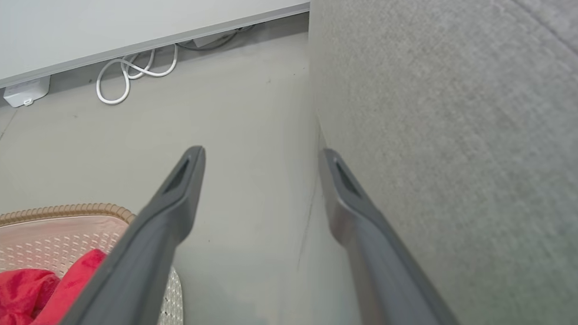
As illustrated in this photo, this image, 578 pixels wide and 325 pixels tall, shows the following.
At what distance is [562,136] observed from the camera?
0.276 ft

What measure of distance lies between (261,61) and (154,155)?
0.981 ft

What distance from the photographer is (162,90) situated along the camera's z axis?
0.59m

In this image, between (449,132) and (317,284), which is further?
(317,284)

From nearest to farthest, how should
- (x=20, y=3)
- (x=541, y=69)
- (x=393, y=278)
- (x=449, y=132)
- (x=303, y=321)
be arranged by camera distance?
(x=393, y=278), (x=541, y=69), (x=449, y=132), (x=303, y=321), (x=20, y=3)

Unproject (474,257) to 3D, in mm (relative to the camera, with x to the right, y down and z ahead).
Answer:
(66, 34, 109)

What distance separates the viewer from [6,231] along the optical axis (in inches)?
11.04

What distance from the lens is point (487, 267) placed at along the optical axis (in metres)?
0.10

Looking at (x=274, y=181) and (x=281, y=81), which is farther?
(x=281, y=81)

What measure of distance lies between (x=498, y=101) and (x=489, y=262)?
0.179ft

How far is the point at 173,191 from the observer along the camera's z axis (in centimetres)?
8.2

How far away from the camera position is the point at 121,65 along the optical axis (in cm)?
63.8

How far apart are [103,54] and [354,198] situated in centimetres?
67.5

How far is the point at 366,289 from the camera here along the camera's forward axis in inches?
2.73

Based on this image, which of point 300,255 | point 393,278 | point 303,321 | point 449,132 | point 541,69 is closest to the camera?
point 393,278

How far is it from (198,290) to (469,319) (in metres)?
0.34

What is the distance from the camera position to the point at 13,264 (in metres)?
0.33

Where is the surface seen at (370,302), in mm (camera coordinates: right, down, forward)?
(18, 31, 68)

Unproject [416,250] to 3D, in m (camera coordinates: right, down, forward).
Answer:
(0.061, 0.042, 0.146)

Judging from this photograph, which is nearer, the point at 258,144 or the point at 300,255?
the point at 300,255

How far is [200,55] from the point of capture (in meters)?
0.65

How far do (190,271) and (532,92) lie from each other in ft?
1.32

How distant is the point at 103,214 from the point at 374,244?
28.8 centimetres
